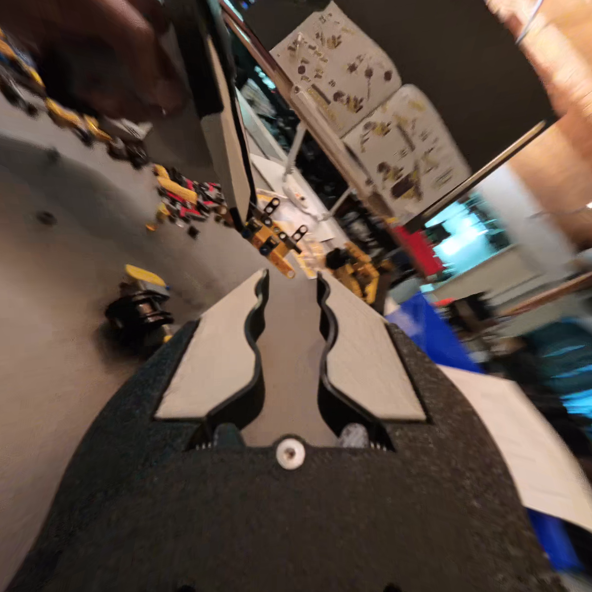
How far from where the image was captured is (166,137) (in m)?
0.153

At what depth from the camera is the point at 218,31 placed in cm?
15.0

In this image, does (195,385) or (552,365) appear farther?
(552,365)

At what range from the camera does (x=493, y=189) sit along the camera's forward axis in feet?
16.220

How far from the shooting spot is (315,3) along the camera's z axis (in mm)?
173

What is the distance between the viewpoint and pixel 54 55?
14.5cm

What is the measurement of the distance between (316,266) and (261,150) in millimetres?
352

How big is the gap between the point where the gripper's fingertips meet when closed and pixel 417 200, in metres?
0.357

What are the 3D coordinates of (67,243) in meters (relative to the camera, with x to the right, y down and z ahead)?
(-0.145, -0.033, 0.158)

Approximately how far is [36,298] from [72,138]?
6.29 inches

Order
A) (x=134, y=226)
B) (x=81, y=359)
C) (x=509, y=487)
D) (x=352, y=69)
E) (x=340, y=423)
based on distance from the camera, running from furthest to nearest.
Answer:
1. (x=352, y=69)
2. (x=134, y=226)
3. (x=81, y=359)
4. (x=340, y=423)
5. (x=509, y=487)

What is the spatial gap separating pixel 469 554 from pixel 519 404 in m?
0.523

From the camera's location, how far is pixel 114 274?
0.169 metres

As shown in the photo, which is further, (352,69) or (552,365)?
(552,365)

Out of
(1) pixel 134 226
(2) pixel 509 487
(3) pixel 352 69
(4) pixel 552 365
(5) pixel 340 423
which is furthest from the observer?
(4) pixel 552 365

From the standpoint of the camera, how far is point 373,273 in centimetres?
39.1

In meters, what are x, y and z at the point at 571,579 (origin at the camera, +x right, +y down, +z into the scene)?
(0.269, 0.276, 0.242)

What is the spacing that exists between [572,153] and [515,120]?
554.5cm

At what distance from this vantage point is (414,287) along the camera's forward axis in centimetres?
215.4

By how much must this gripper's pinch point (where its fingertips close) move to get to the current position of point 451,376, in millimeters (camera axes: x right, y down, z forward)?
(265, 150, 270)

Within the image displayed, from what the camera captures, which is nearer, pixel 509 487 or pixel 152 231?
pixel 509 487

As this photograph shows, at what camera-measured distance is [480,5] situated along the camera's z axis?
37.0 cm

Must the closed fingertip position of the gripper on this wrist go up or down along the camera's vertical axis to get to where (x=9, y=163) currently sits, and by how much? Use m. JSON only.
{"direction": "up", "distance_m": 0.071}

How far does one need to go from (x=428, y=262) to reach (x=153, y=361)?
1852mm

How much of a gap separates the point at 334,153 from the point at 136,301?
0.397 metres

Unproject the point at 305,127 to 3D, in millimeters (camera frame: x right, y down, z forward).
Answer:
(17, -312, 460)

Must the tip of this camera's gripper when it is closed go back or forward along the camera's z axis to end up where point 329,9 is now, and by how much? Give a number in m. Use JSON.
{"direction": "forward", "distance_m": 0.248}
